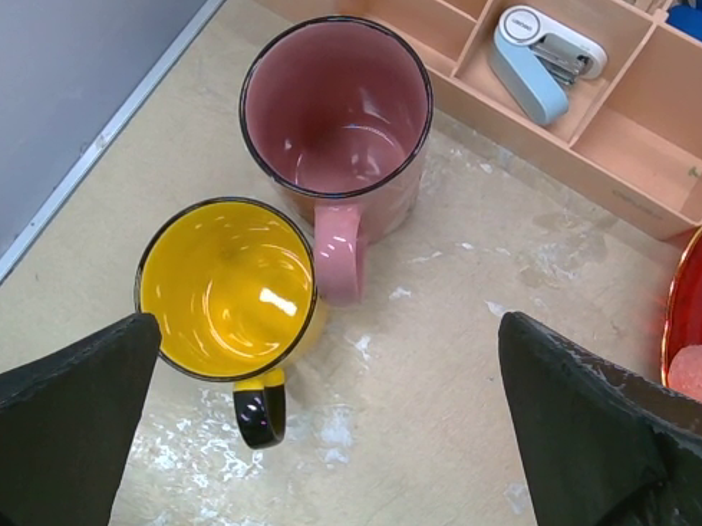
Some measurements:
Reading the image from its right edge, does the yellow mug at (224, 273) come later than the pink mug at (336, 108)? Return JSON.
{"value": "yes"}

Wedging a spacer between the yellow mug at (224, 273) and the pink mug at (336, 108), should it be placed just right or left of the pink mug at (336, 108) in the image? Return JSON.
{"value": "left"}

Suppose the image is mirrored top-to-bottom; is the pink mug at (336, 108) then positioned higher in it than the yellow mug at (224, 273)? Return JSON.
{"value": "no"}

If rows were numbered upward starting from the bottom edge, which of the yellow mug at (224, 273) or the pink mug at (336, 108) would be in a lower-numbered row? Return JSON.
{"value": "the yellow mug"}

